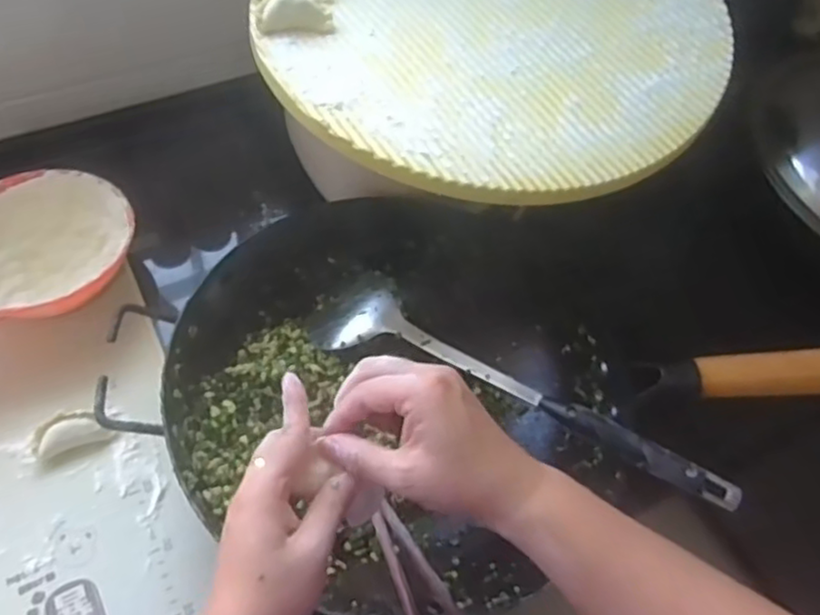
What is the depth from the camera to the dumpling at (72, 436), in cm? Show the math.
Edges: (34, 458), (114, 432)
Actual span across the view ≈ 6.9 cm
Span in pixels = sqrt((114 - 34)^2 + (458 - 432)^2) = 84 px
Focal length ≈ 690 px
Depth = focal length * actual span / span in pixels = 690 * 6.9 / 84 = 56.7 cm
